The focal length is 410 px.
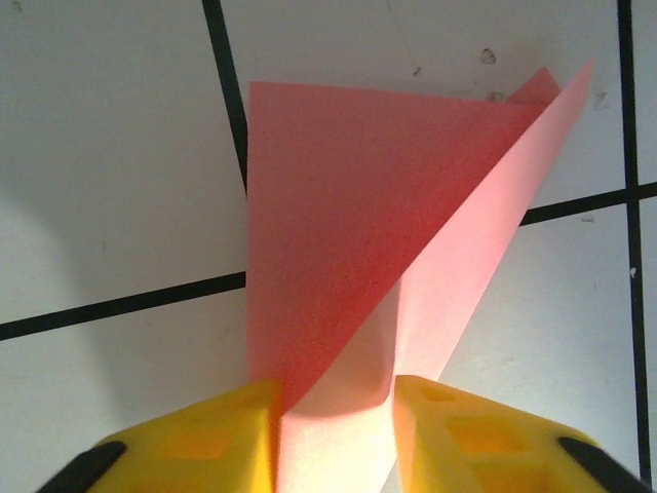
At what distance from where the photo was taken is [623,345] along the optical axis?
118 millimetres

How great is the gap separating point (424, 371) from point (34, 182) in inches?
4.11

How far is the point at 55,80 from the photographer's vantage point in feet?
0.288

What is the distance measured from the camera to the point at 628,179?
0.109 m

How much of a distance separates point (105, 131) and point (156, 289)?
3.8cm

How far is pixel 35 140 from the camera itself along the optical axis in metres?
0.089

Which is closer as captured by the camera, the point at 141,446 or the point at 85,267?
the point at 141,446

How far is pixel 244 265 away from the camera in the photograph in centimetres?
10.0

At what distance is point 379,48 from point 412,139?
23 mm

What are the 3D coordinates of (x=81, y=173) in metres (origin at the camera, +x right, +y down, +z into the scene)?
(-0.056, -0.018, 0.092)

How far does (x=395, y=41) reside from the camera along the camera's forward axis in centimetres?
9.5

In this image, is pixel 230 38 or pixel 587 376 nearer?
pixel 230 38

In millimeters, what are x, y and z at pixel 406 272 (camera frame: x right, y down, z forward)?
(19, 5, 97)

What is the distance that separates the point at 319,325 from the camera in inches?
3.84

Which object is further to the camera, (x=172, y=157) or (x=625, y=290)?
(x=625, y=290)

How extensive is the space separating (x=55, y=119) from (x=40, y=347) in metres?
0.054

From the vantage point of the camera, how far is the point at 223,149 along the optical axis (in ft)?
0.311

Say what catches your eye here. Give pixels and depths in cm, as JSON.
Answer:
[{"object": "pink paper plane", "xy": [339, 205], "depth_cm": 9.6}]
